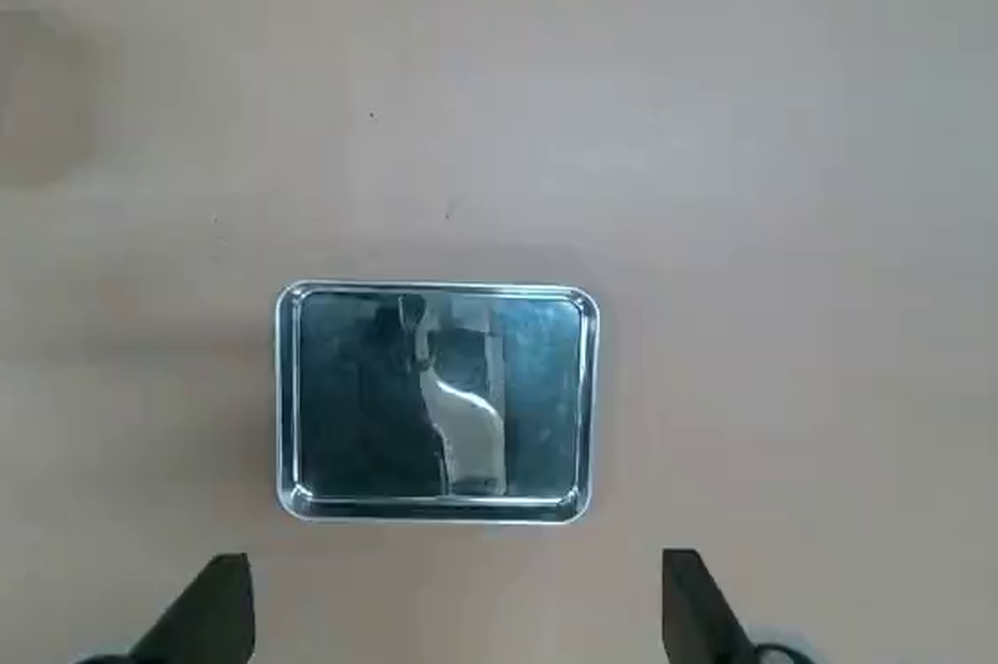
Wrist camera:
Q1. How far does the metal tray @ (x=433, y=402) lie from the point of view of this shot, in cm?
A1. 58.9

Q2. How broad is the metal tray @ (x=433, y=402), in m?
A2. 0.263

